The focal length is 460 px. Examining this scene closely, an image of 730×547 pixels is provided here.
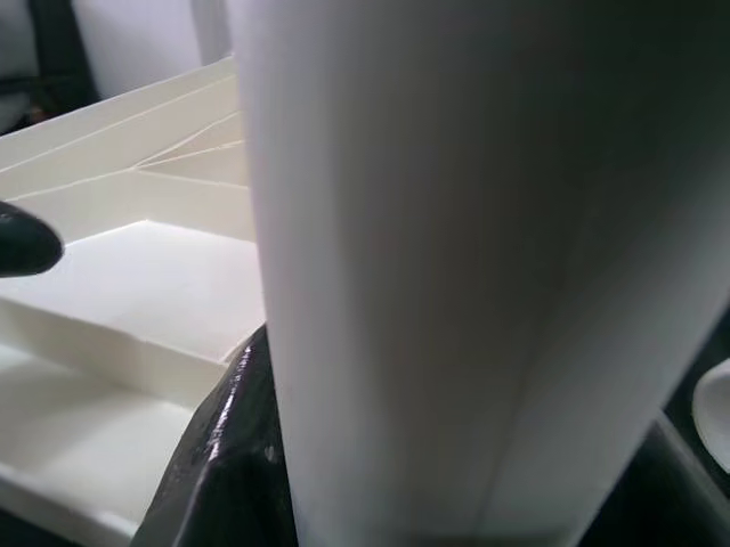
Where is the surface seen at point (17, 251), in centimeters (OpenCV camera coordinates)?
(-9.3, -0.4, 12.2)

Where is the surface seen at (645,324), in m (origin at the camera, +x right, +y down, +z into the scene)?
(0.030, 0.006, 0.050)

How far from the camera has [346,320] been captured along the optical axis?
2.04 inches

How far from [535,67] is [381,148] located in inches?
0.57

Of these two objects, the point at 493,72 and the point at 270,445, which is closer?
the point at 493,72

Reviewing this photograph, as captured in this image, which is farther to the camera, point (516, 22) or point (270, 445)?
point (270, 445)

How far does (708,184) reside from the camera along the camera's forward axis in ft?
0.138

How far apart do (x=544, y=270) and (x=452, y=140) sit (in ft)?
0.052

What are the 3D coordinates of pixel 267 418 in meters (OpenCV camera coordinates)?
(-0.013, 0.021, 0.061)

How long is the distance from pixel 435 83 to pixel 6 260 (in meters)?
0.130

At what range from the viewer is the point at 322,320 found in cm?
5.3

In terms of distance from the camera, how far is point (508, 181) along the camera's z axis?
42 mm

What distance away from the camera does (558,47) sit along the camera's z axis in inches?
1.44

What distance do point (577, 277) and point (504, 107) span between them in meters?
0.018

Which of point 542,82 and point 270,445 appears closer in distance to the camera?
point 542,82

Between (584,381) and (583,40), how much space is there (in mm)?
36

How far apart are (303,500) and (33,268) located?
111 millimetres

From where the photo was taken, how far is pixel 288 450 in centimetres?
6.0

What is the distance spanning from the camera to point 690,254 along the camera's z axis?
1.83 inches

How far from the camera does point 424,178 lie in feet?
0.140

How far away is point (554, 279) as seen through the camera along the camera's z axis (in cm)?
4.5
